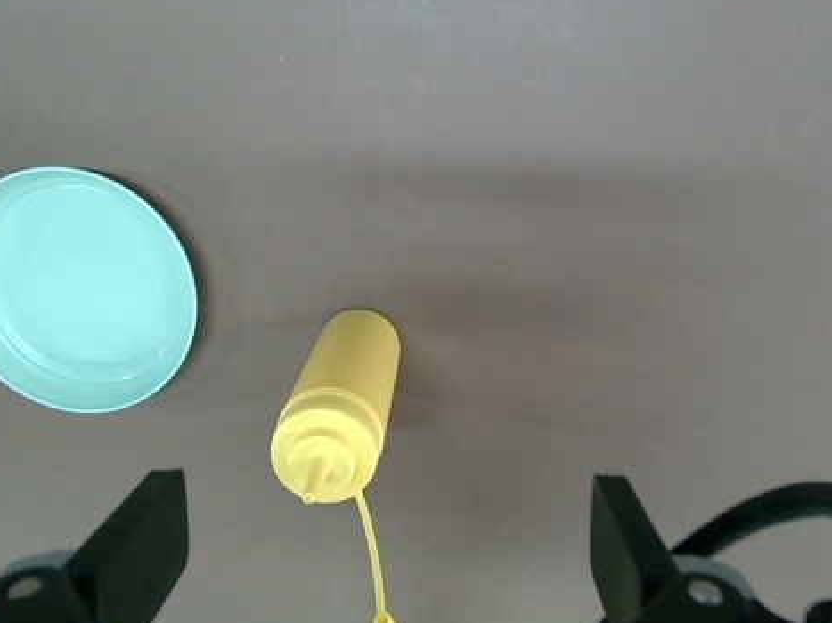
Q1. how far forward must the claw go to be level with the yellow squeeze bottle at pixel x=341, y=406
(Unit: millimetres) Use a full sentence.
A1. To be level with the yellow squeeze bottle at pixel x=341, y=406, the gripper must still advance 226 millimetres.

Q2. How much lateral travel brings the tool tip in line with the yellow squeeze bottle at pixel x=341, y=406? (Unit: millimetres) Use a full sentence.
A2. Laterally, the yellow squeeze bottle at pixel x=341, y=406 lies away from the gripper tips by 44 millimetres left.

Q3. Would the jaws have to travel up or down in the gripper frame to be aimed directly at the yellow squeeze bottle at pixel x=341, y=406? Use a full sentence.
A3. In the tool frame, pointing straight at the yellow squeeze bottle at pixel x=341, y=406 requires the gripper to move down.

